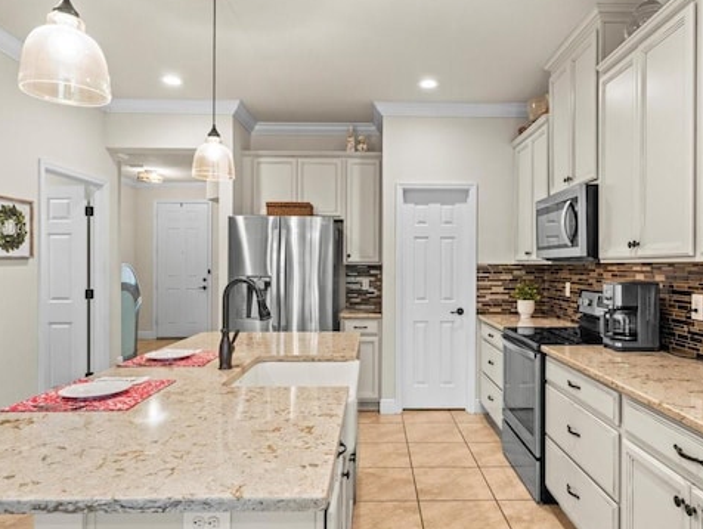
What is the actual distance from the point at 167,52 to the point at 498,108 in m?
2.63

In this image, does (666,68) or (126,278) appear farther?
(126,278)

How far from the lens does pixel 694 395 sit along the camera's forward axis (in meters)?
1.58

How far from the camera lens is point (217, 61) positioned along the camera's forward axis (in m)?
3.55

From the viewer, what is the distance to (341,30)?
3014 mm

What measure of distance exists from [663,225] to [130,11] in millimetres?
2949

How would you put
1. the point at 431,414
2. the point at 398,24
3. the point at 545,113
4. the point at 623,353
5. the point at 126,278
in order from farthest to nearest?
the point at 126,278, the point at 431,414, the point at 545,113, the point at 398,24, the point at 623,353

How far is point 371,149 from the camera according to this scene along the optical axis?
5093 mm

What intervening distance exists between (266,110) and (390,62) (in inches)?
61.6

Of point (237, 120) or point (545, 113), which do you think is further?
point (237, 120)

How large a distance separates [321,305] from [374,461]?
1415 mm

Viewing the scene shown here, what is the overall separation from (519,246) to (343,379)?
8.12 feet

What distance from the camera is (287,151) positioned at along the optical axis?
493 cm

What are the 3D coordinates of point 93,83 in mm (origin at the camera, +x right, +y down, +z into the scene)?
(-762, -539, 1570)

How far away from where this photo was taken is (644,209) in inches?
84.4

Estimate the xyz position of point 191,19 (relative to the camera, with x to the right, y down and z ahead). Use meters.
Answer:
(-0.91, -1.41, 2.98)

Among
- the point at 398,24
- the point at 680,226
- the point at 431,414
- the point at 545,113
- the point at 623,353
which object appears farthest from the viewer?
the point at 431,414

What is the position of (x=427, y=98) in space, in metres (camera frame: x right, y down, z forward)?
(0.64, -1.39, 4.18)

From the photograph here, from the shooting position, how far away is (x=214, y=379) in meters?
1.91

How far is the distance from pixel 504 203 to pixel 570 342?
1931 mm

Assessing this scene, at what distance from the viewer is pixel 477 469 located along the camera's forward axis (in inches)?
125

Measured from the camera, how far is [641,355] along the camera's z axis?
2.29 meters

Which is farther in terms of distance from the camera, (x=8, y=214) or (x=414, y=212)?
(x=414, y=212)
